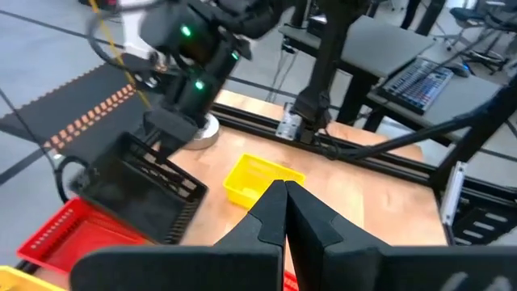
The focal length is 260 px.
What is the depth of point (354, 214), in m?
0.589
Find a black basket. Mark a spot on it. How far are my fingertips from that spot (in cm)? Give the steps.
Where the fingertips would meet: pixel (284, 194), depth ~ 11.0 cm
Black basket: pixel (142, 190), depth ~ 40.9 cm
Forward = object depth - fingertip depth = 40.9 - 11.0 = 29.9 cm
Right of the fingertips ~ -19.5 cm
Down from the fingertips ~ 4.7 cm
Total distance = sqrt(forward**2 + right**2 + down**2) = sqrt(29.9**2 + (-19.5)**2 + 4.7**2) = 36.0 cm
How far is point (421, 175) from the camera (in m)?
0.696
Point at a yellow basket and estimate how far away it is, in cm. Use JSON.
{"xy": [255, 172], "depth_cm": 61.0}
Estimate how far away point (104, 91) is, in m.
2.059
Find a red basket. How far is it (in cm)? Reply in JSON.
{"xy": [81, 230], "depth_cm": 46.6}
